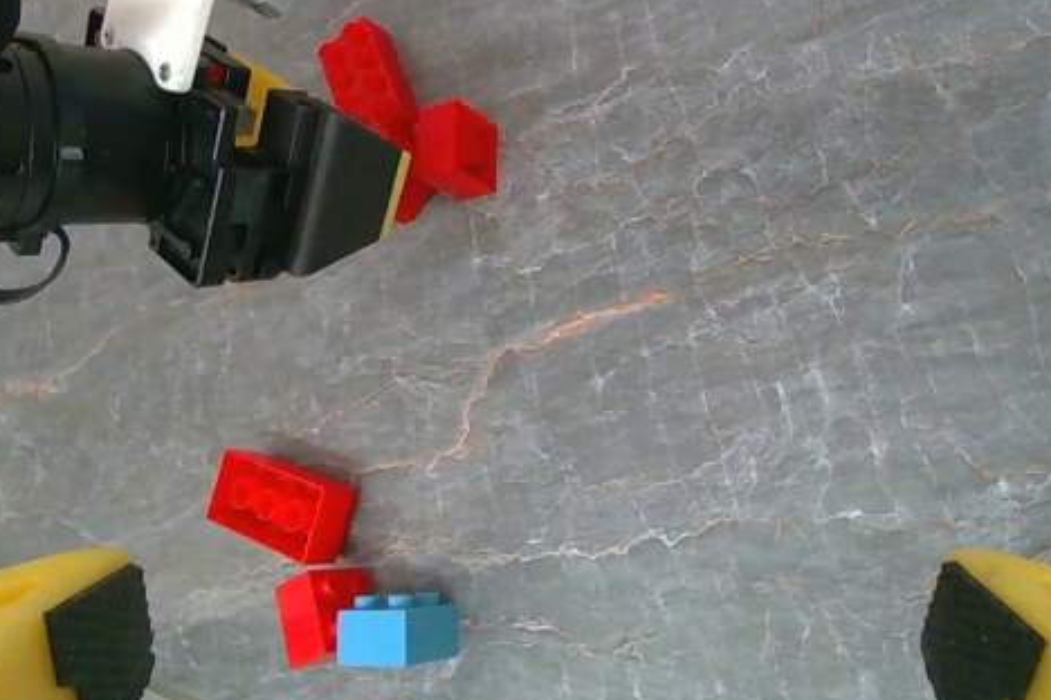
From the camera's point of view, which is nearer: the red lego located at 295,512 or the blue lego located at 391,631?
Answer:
blue lego
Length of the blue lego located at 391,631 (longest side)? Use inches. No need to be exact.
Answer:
2
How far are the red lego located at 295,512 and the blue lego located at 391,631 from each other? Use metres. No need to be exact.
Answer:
0.08
